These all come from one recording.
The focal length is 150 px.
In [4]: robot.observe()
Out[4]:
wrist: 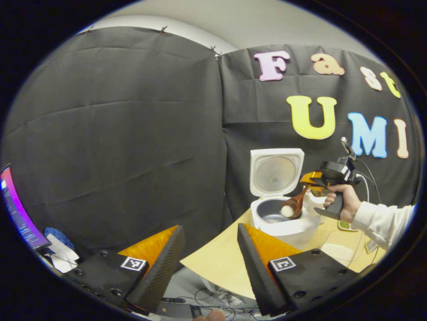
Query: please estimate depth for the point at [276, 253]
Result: around 0.080 m
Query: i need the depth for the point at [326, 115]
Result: around 0.691 m
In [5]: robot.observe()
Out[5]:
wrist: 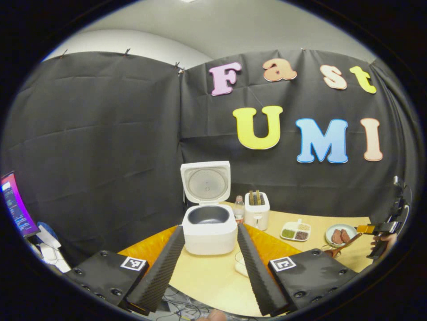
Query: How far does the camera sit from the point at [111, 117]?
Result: around 0.815 m
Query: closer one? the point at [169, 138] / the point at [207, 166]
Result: the point at [207, 166]
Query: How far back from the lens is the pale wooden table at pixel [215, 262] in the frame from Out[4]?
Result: around 0.464 m
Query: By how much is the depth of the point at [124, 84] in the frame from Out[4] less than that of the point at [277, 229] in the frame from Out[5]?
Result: 0.131 m
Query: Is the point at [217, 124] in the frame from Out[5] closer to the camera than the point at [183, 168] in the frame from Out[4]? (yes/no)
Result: no
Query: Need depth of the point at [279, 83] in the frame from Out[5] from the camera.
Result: around 0.797 m
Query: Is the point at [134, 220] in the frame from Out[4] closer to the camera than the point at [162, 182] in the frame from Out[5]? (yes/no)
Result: yes
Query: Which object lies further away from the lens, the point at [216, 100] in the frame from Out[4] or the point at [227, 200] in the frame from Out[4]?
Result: the point at [227, 200] in the frame from Out[4]
